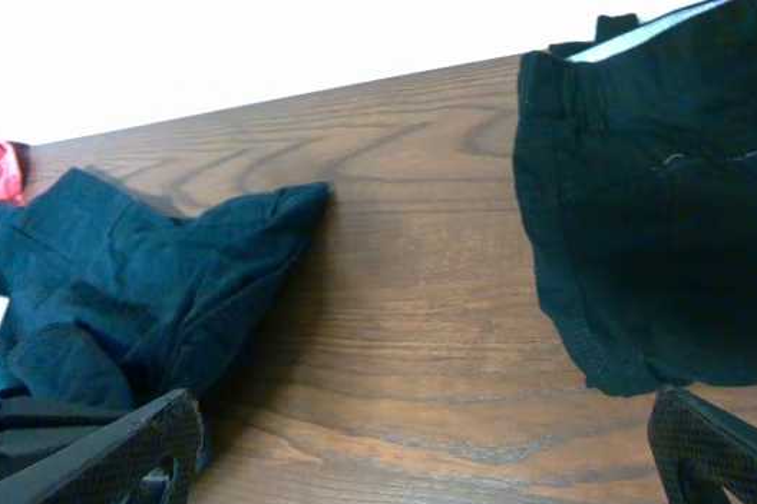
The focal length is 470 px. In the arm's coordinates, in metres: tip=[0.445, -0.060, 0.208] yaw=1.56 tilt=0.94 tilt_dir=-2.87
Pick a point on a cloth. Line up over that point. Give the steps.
Cloth: at (701, 142)
Where the gripper would land: (549, 466)
Offset right in the image ≈ 0.115 m
Offset up in the image ≈ 0.174 m
Image right, in the arm's axes = (cos(yaw), sin(yaw)) = (cos(1.56), sin(1.56)) = (0.011, 1.000)
Image up, in the arm's axes = (-sin(yaw), cos(yaw)) = (-1.000, 0.011)
Move = offset right × image right + offset up × image up = 0.115 × (0.011, 1.000) + 0.174 × (-1.000, 0.011) = (-0.173, 0.117) m
Goal = tip + move = (0.445, -0.060) + (-0.173, 0.117) = (0.272, 0.057) m
Distance to move = √((-0.173)² + 0.117²) = 0.209 m
Already lined up (within 0.02 m)? 0.209 ≥ 0.02, so no
